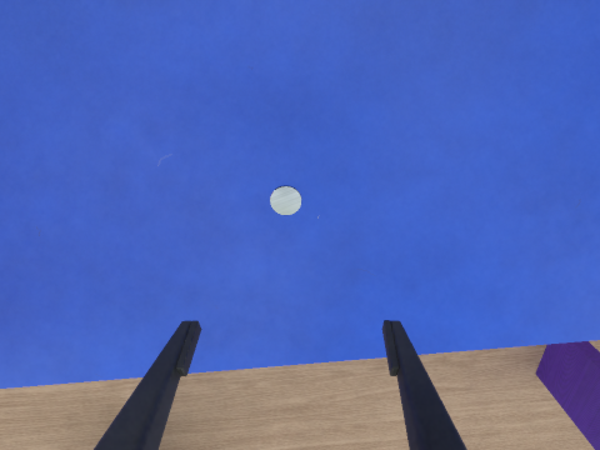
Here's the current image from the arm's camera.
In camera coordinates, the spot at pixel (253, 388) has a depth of 143.7 cm.
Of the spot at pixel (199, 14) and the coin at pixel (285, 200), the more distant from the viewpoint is the coin at pixel (285, 200).
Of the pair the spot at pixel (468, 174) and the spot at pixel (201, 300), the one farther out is the spot at pixel (201, 300).
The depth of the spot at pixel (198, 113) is 18.7 cm.
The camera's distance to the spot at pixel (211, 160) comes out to 19.9 cm.
